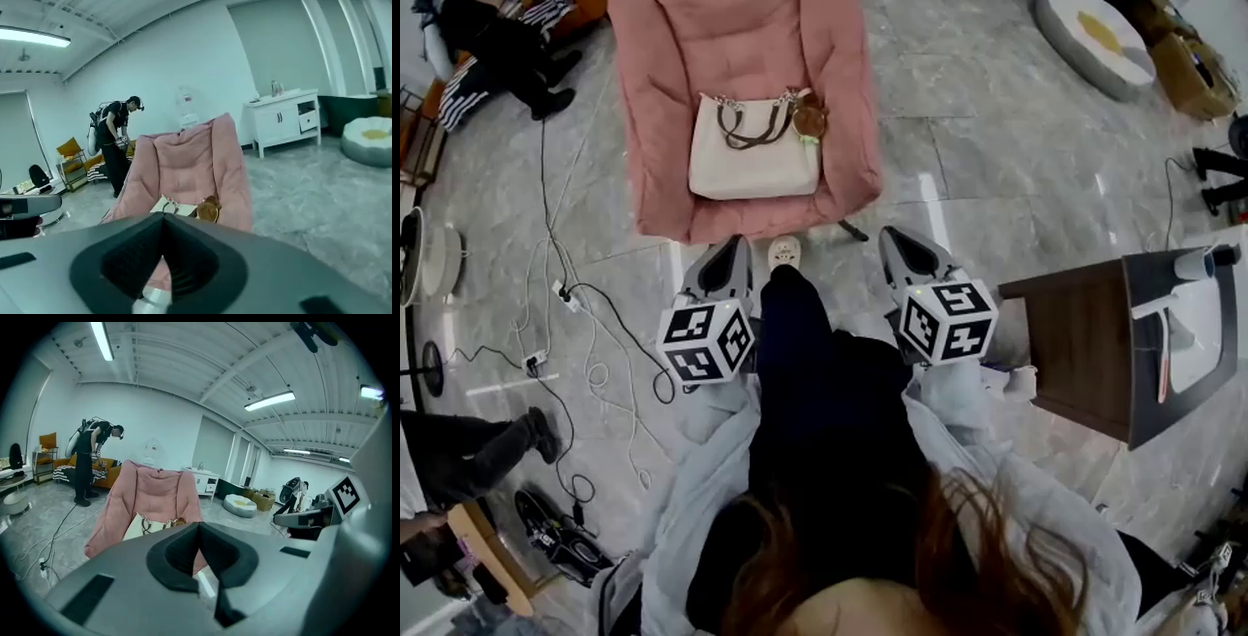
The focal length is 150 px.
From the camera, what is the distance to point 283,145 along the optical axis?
2228mm

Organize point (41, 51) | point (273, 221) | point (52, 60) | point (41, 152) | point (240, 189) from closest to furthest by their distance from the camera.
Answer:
point (240, 189) → point (273, 221) → point (41, 51) → point (52, 60) → point (41, 152)

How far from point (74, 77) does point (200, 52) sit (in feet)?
9.778

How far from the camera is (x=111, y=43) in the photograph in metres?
2.020

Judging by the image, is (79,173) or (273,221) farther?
(79,173)

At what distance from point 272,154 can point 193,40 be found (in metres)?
2.136

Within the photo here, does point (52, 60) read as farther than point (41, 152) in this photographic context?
No

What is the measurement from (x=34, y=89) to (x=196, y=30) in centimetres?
361.5

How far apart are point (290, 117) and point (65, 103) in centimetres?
456.6

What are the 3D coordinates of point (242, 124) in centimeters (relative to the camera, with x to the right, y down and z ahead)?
(74.8, -50.3, 231.6)

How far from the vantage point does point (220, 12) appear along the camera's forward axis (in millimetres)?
1780

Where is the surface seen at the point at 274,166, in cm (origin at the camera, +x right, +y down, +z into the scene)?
(97.5, 12.2, 179.3)

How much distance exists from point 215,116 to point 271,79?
3.563 ft

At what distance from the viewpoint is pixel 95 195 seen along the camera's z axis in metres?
2.103

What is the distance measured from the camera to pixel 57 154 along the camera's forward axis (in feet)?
7.828

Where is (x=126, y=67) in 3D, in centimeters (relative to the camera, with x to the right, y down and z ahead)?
(-124.8, -169.0, 223.1)

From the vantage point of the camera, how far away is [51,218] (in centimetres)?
148.0

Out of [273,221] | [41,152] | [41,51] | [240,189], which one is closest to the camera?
[240,189]

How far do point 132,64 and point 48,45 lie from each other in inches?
65.30

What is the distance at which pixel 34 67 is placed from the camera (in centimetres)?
153.8

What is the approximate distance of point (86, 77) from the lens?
237.3 cm

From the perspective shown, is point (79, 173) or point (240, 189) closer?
point (240, 189)

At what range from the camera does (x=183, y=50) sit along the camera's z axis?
6.732 feet
